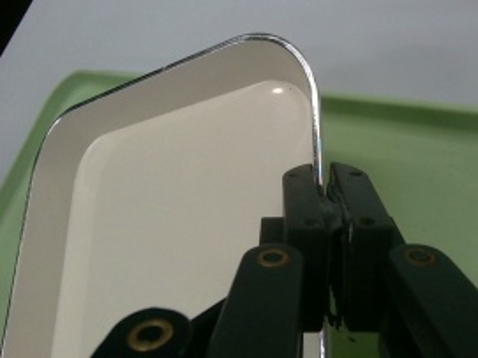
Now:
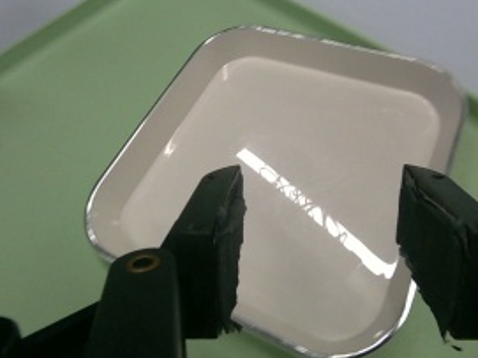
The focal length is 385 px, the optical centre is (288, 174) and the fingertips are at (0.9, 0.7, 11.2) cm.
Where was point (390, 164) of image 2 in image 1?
[273, 181]
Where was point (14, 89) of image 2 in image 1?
out of view
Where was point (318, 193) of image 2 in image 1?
[222, 265]
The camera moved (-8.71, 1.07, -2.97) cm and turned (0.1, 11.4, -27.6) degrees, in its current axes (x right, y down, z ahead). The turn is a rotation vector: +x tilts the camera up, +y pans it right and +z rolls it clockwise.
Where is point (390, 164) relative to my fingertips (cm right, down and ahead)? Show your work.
In image 1: (273, 181)
Lens distortion: small
Without the rotation = (273, 181) rotated by (-0.1, -11.4, 27.6) degrees = (196, 155)
Disparity in x = 196 - 390 = -194 px
Pixels from centre = 196 - 288 = -92 px
Depth = (focal length × move right - pixels from centre × move ahead) / disparity = (385 × (-8.71) - (-92) × (-2.97)) / (-194) = (-3353.35 - 273.24) / (-194) = -3626.59 / (-194) = 18.7 cm
Right of the camera = (x - centre x) × depth / focal length = (390 - 288) × 18.7 / 385 = 5.0 cm
Down from the camera = (y - centre y) × depth / focal length = (164 - 174) × 18.7 / 385 = -0.5 cm
Offset = (right, down, depth) - fingertips = (5.0, -0.5, 18.7) - (0.9, 0.7, 11.2) = (4.1, -1.2, 7.5) cm
Between the fingers? no
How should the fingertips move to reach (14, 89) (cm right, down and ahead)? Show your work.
In image 1: out of view, so can't triangulate
Estimated depth ≈ 26.1 cm
Right of the camera ≈ -18.8 cm
Down from the camera ≈ -5.8 cm
Offset = (right, down, depth) - fingertips = (-18.8, -5.8, 26.1) - (0.9, 0.7, 11.2) = (-19.7, -6.5, 14.9) cm
Between the fingers? no
